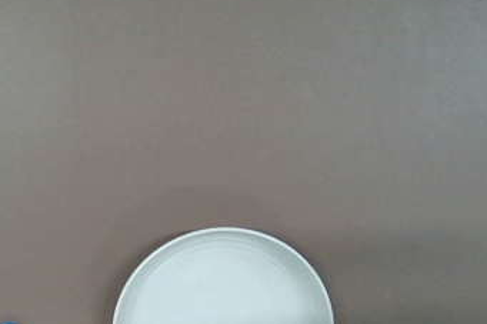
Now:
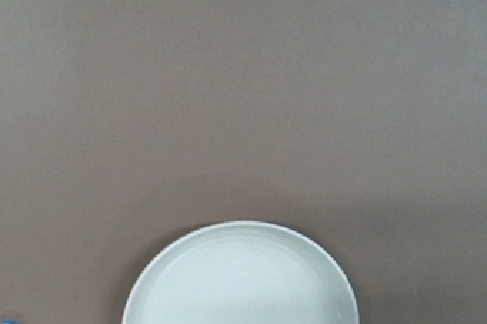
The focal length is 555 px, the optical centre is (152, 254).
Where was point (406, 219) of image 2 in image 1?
[376, 226]
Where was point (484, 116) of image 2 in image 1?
[445, 131]
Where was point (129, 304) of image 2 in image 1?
[119, 306]
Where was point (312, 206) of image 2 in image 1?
[288, 214]
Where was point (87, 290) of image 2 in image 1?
[81, 293]
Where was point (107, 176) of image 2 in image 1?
[100, 187]
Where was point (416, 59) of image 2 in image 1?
[381, 80]
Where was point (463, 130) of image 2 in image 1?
[426, 144]
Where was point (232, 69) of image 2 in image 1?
[213, 89]
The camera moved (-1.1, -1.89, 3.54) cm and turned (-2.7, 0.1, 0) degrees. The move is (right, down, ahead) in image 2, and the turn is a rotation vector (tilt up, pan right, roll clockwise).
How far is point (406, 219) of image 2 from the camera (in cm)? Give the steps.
In image 1: (376, 226)
Lens distortion: small
Corrected for the turn = (376, 226) rotated by (2.7, -0.1, 0) degrees = (376, 200)
Shift in x = 376 − 406 = -30 px
Pixels from centre = 376 − 152 = 224 px
Depth = (focal length × move right − pixels from centre × move ahead) / shift = (555 × (-1.1) − 224 × 3.54) / (-30) = (-610.5 − 792.96) / (-30) = -1403.46 / (-30) = 46.8 cm
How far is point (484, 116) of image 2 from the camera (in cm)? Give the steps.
In image 1: (445, 131)
Lens distortion: too large to triangulate
Depth ≈ 43.6 cm
